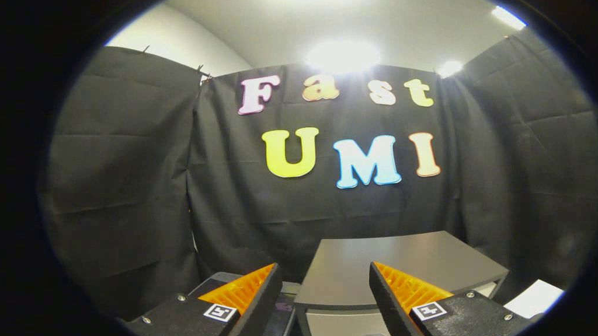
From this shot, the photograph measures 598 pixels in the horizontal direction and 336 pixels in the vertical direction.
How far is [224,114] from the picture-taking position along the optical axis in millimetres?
1103

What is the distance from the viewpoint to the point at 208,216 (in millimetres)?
955

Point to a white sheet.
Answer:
(534, 299)

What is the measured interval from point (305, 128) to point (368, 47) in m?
2.112

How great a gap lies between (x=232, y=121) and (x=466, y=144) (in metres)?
1.383

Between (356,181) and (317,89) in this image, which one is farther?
(317,89)

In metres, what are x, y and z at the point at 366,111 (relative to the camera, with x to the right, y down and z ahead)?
(0.385, -0.395, 1.033)

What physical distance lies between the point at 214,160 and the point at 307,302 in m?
1.000

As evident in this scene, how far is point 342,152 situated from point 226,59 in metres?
2.048

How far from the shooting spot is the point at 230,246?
0.950m

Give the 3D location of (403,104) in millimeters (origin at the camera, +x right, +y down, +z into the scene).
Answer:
(623, -479, 1004)

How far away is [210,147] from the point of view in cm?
104.4

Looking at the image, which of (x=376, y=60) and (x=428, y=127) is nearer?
(x=428, y=127)

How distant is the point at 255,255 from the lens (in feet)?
3.147

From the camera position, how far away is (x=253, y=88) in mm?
1158

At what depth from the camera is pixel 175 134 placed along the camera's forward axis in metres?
0.953

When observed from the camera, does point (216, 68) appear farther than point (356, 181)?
Yes

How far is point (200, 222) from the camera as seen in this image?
927 millimetres
